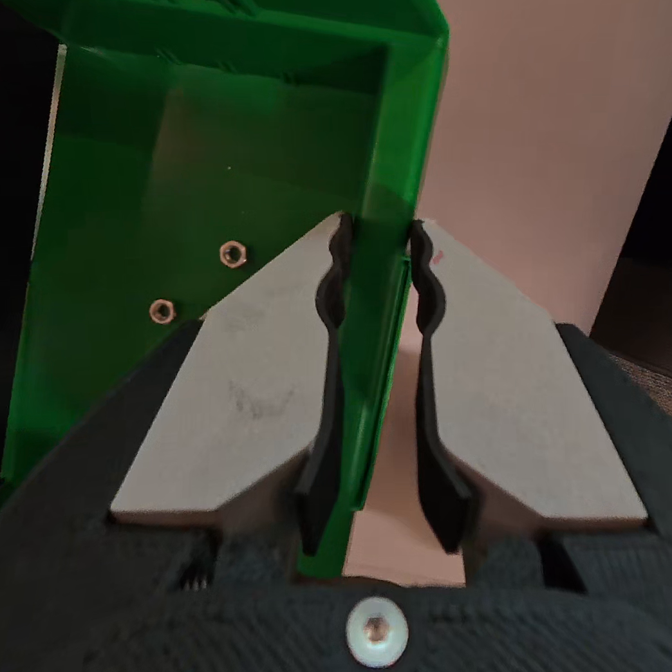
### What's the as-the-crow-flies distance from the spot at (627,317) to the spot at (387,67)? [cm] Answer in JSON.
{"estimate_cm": 33.4}

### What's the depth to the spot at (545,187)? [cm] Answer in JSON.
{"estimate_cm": 28.3}

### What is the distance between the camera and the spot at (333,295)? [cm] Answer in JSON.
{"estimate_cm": 10.9}

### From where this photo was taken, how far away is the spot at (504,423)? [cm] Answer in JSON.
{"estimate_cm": 7.6}

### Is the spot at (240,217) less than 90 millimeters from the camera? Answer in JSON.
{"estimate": false}

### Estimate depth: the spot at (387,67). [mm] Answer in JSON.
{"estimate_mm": 134}

